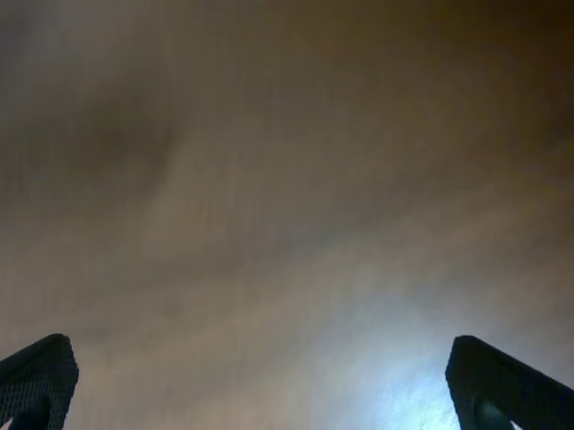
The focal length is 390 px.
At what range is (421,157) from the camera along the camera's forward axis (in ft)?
0.957

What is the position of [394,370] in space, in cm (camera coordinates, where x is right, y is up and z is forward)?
(7.3, -10.7, 27.1)

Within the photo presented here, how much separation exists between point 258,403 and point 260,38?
0.263m

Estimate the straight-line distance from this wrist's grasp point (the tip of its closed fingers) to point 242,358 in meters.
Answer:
0.181

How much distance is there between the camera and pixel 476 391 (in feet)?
0.283

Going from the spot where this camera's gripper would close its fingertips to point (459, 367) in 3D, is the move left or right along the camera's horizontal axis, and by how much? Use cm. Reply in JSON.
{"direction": "right", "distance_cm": 4.7}

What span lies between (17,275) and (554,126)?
405 millimetres

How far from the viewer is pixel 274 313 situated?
0.268 m

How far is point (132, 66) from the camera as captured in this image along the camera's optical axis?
280 mm

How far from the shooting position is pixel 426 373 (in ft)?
0.896

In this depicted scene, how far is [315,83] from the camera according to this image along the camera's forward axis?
29.2 cm

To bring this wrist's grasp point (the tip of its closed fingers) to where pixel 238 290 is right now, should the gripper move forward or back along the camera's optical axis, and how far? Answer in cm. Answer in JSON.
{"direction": "forward", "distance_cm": 17.3}

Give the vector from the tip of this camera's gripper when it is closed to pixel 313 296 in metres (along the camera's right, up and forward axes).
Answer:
(0.025, -0.022, 0.177)

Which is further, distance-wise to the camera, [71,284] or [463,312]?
[463,312]

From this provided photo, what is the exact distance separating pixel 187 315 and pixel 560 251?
271 mm

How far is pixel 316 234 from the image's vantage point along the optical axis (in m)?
0.277

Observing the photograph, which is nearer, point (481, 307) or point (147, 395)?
point (147, 395)

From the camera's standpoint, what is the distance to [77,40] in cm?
28.0

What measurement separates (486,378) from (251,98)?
0.804 ft

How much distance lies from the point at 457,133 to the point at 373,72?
0.253 feet

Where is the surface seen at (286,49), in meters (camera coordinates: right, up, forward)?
(-0.001, 0.125, 0.293)

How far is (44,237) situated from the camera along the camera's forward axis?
0.259 m

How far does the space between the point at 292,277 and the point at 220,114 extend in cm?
12.9

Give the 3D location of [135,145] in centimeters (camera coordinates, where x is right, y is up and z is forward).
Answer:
(-11.0, 5.1, 27.3)
